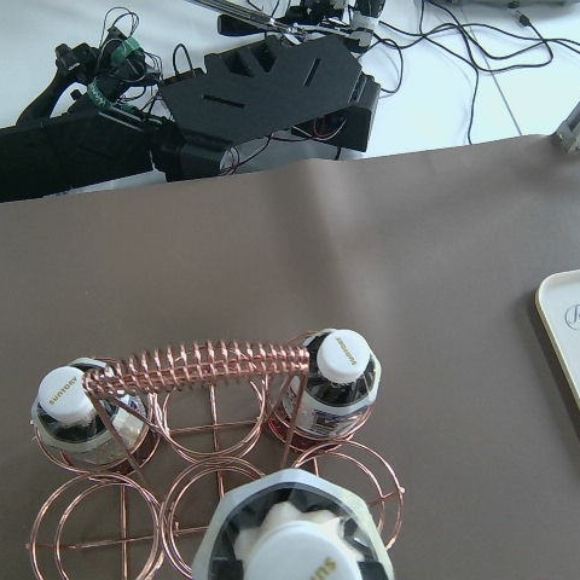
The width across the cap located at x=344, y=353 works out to 31 mm.
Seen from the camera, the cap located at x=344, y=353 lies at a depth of 341 mm.
